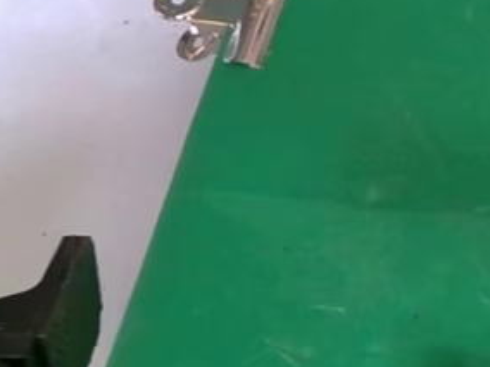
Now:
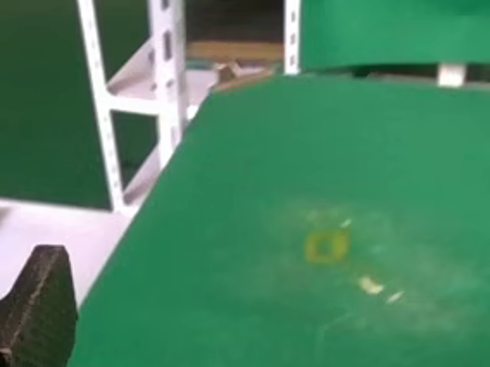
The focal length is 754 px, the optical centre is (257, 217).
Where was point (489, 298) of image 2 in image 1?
out of view
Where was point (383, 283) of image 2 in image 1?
out of view
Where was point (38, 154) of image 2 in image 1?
out of view
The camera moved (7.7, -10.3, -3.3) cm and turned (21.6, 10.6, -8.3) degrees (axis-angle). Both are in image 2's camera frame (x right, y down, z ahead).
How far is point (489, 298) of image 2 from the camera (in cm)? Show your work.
Same point in image 1: out of view, so can't triangulate
Depth ≈ 51.4 cm
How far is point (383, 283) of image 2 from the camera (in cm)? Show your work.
Same point in image 1: out of view, so can't triangulate
Depth ≈ 52.7 cm
